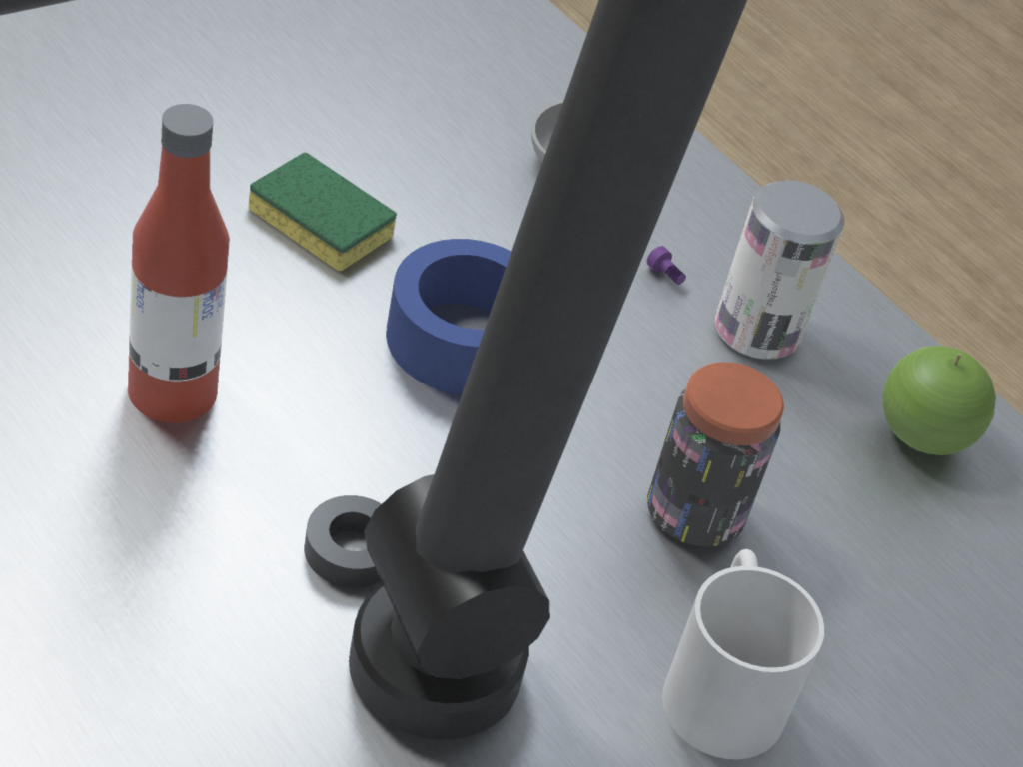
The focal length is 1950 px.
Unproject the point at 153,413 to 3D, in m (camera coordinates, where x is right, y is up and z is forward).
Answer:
(-0.237, -0.020, 1.286)

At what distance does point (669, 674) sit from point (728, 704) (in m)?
0.06

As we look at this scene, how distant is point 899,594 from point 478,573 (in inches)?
13.86

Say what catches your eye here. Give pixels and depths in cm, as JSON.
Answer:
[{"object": "mug", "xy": [753, 632], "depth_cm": 120.2}, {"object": "jar", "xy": [715, 453], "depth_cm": 122.0}]

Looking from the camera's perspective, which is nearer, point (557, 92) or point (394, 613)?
point (394, 613)

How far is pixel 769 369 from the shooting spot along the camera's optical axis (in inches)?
55.96

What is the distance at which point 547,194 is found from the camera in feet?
3.01

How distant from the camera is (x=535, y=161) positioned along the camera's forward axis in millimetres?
1548

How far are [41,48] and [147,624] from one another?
577 mm

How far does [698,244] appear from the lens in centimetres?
150.8

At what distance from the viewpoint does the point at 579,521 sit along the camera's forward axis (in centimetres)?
128.7

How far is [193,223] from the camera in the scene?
118.3 cm

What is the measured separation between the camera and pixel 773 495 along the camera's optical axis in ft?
4.37

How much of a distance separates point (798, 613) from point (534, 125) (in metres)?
0.52

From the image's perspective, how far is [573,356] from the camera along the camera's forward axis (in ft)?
3.17

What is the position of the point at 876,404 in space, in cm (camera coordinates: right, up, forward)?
(26.5, -1.6, 141.3)

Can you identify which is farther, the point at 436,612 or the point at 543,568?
the point at 543,568

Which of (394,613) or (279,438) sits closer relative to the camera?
(394,613)
